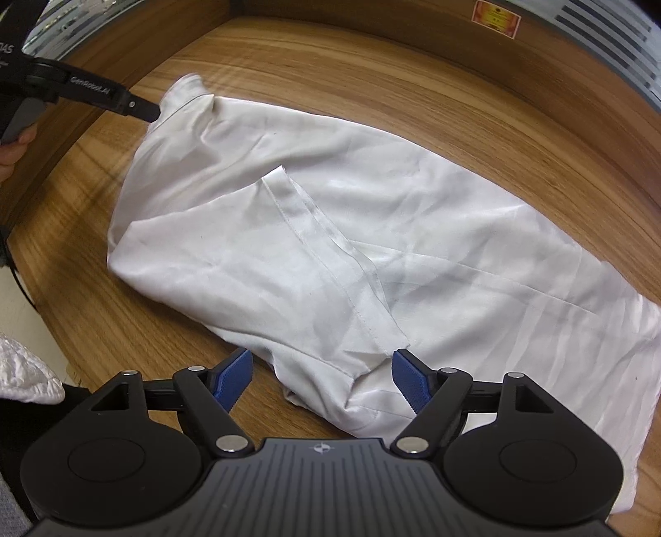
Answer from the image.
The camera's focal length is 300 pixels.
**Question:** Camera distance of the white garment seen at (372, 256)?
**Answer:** 8.4 in

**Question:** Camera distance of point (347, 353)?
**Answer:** 7.5 in

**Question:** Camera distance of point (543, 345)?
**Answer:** 7.3 in

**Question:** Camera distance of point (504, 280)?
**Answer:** 7.8 in

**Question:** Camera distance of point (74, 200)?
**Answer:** 10.8 in

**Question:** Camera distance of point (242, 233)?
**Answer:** 9.0 in

